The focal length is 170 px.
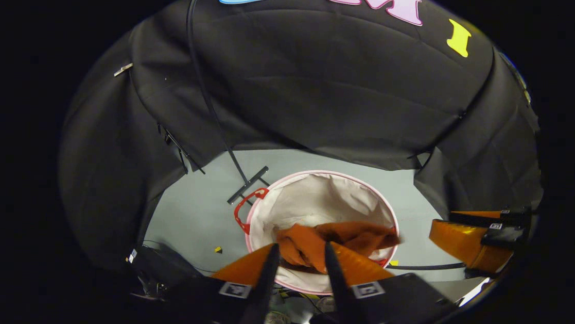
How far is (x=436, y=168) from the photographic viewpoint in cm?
64.4

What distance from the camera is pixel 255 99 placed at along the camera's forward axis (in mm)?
649

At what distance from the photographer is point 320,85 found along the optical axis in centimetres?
55.5

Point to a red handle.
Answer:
(241,216)

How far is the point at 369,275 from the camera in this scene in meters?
0.073

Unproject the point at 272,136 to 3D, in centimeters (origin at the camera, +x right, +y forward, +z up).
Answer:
(-8.2, 85.2, 15.2)

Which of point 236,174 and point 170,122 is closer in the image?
point 170,122

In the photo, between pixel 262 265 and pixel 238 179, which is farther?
pixel 238 179

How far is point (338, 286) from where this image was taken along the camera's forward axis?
0.071m

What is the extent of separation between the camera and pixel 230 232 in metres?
0.832

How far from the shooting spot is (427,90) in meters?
0.426

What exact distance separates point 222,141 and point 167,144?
396 millimetres

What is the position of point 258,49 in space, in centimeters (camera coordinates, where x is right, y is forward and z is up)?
(-11.3, 44.4, 44.7)

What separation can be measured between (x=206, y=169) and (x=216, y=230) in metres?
0.499

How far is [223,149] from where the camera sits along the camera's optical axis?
1043 millimetres

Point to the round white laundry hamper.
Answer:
[323,198]

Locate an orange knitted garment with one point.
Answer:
(333, 238)

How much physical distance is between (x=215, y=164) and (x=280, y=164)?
0.472m

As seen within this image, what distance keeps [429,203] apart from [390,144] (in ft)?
2.078

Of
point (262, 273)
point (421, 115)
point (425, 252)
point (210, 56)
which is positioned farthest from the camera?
point (425, 252)
